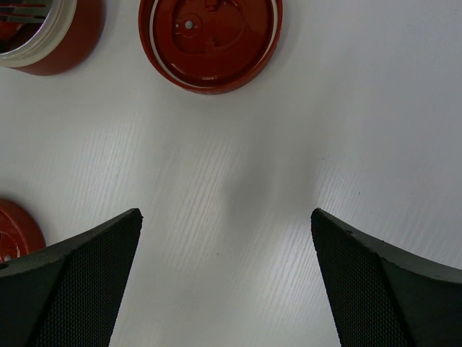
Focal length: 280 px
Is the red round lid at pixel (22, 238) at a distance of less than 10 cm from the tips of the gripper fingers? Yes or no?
No.
